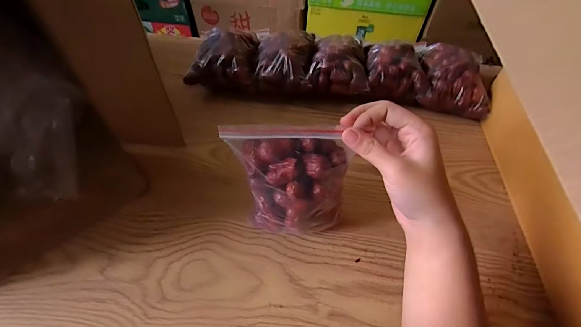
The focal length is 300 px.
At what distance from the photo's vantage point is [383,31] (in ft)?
3.55

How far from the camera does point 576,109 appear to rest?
23.7 cm

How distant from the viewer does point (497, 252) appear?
0.38 metres

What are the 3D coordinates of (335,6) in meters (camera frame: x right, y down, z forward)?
(0.155, -0.543, 1.043)

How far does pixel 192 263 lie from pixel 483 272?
0.35 m

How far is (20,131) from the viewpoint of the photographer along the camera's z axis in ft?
1.32

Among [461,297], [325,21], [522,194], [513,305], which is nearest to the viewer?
[461,297]

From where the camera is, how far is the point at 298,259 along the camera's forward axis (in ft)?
1.19

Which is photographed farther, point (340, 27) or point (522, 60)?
point (340, 27)

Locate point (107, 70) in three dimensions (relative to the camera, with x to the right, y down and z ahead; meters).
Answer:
(-0.206, -0.104, 0.339)

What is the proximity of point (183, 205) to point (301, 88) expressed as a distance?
26.1 centimetres

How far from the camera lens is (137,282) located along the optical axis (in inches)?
13.46

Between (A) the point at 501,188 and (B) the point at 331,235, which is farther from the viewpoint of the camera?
(A) the point at 501,188

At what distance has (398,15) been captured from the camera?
3.400 ft

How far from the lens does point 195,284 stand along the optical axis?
34.3 centimetres

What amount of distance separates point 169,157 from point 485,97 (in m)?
0.51

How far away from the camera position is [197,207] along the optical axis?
41.0cm

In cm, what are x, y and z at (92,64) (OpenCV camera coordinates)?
(-21.7, -10.9, 33.0)

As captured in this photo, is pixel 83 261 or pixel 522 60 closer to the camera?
pixel 522 60

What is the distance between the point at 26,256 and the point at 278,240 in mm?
295

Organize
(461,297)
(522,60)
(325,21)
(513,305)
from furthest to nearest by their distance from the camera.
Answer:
(325,21), (513,305), (522,60), (461,297)

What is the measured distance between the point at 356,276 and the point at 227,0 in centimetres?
105.3

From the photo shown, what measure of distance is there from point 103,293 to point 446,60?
61.2 cm
